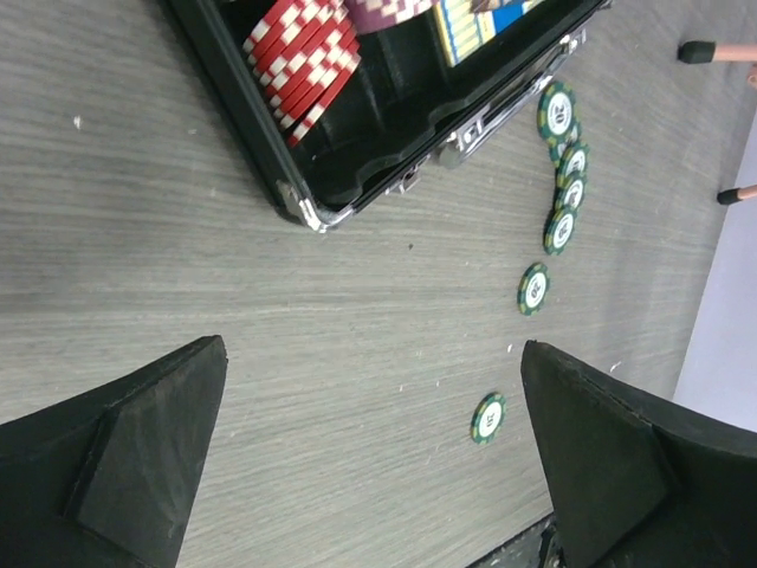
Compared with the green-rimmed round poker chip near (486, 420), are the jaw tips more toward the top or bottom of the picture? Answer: top
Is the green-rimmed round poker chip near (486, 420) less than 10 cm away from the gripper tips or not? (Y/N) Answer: N
